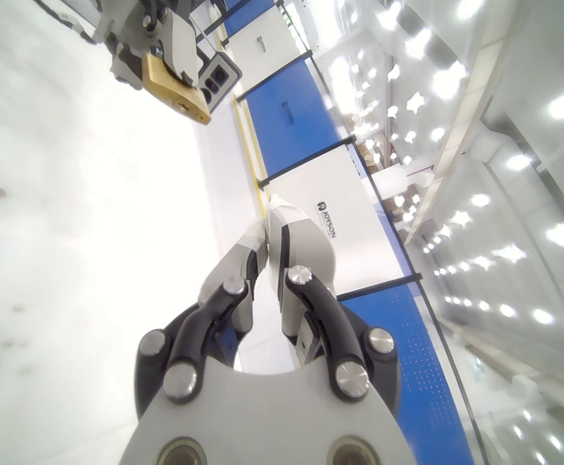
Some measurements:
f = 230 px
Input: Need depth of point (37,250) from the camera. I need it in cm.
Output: 21.9
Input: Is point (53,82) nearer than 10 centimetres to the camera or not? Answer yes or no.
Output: No
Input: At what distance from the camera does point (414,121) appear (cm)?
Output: 473.2
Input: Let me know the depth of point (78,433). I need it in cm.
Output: 19.3
